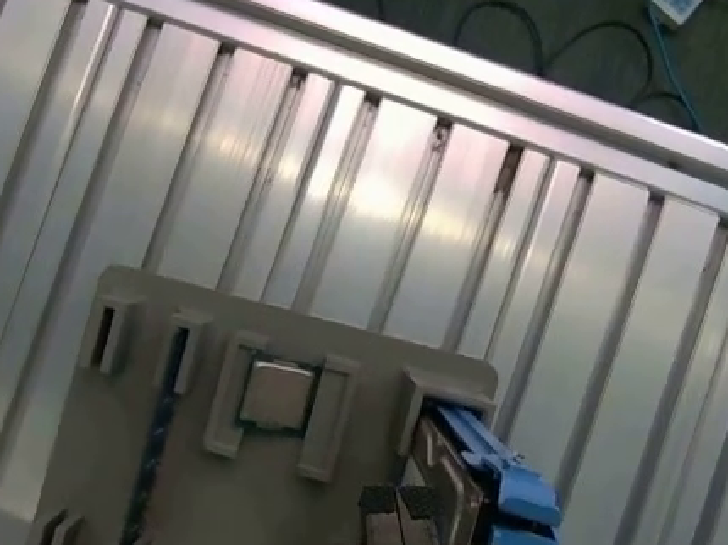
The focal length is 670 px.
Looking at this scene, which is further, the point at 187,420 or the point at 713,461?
the point at 713,461

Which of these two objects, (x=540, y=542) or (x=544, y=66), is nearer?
(x=540, y=542)

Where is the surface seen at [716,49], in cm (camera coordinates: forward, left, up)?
(122.2, -64.6, 40.8)

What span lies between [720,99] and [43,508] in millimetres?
1282

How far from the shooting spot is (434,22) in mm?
1188

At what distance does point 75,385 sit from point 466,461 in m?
0.210

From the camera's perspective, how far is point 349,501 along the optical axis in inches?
13.31

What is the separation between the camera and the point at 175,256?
343 mm

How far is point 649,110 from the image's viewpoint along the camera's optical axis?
1.215m

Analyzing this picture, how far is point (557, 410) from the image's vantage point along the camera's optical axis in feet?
1.161

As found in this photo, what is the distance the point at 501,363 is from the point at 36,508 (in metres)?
0.249

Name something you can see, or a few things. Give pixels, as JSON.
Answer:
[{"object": "disk", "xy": [451, 493]}]

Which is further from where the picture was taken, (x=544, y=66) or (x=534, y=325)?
(x=544, y=66)

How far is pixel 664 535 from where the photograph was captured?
35.7 centimetres

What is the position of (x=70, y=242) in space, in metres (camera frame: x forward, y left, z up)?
(0.341, 0.151, 0.015)

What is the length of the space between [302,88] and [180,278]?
4.60 inches

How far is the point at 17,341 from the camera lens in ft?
1.110

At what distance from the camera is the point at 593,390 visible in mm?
357
